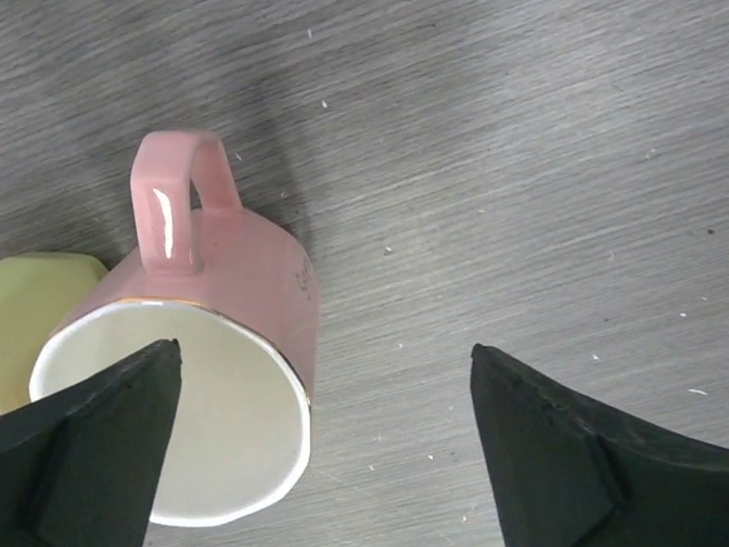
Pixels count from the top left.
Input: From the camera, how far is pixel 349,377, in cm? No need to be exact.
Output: Roughly 28cm from the viewpoint.
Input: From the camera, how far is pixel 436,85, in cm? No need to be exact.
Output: Roughly 22cm from the viewpoint.
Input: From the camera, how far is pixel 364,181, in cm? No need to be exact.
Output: Roughly 24cm from the viewpoint.
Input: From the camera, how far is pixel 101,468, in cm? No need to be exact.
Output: Roughly 9cm from the viewpoint.
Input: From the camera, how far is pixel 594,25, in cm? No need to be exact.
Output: Roughly 21cm from the viewpoint.
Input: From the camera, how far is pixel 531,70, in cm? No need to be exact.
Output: Roughly 22cm from the viewpoint.
